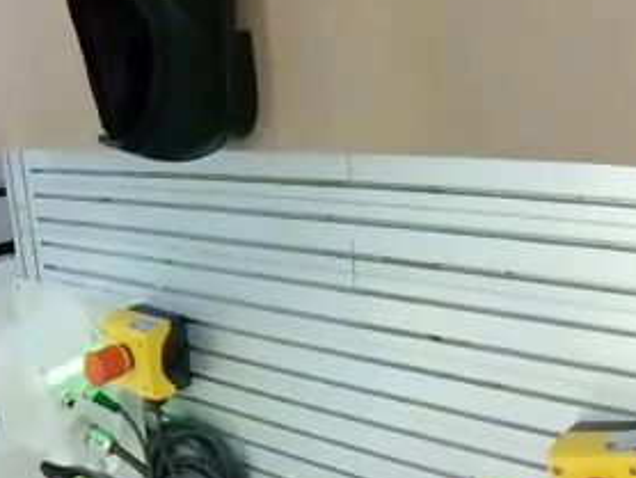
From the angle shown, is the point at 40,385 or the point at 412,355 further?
the point at 40,385

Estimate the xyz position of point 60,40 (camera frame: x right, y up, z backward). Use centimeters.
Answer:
(-20.6, 16.4, -64.3)

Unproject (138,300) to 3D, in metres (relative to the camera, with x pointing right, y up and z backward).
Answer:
(-0.193, -0.067, -0.885)

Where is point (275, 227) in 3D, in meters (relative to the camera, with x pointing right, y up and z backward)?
(-0.037, 0.010, -0.738)

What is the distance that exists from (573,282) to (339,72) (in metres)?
0.228

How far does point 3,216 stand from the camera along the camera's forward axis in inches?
93.71

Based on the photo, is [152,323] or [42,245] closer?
[152,323]

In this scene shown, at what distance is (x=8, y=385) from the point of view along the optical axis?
0.829m

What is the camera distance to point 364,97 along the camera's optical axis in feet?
1.593

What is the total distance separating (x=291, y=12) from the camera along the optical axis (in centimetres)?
50.2

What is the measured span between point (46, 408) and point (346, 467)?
13.40 inches

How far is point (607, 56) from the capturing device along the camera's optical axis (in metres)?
0.391

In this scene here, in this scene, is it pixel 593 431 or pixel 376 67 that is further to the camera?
pixel 593 431

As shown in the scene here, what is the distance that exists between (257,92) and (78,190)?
0.441 meters

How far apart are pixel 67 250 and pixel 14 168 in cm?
13.5

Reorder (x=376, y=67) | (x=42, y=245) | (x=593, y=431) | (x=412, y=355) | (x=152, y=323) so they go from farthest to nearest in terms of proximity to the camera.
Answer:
(x=42, y=245) > (x=152, y=323) > (x=412, y=355) > (x=593, y=431) > (x=376, y=67)

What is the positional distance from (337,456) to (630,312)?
32.4 cm

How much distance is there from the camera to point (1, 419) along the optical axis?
2.729ft

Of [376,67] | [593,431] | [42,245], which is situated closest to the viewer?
[376,67]

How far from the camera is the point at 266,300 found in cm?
76.8

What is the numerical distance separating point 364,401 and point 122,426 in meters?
0.321

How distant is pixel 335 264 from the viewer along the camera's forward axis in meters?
0.706

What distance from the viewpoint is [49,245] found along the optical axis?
96.7cm
